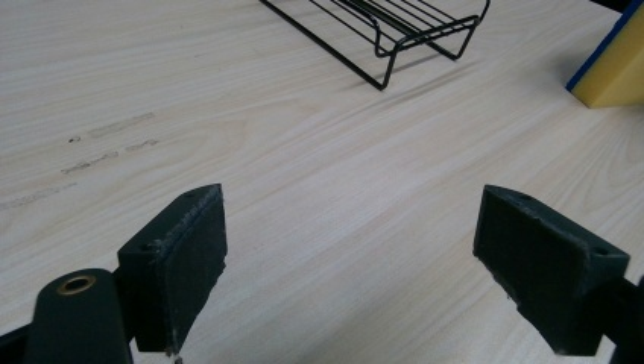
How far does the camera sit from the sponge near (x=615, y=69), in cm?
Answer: 27.7 centimetres
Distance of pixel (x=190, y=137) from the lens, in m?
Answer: 0.216 metres
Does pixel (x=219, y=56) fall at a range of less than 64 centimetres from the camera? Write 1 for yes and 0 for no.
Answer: 1
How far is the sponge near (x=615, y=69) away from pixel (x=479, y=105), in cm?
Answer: 11.8 centimetres
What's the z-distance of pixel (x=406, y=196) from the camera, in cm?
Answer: 20.6 centimetres
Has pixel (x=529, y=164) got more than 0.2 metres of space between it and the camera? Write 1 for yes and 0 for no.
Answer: 1
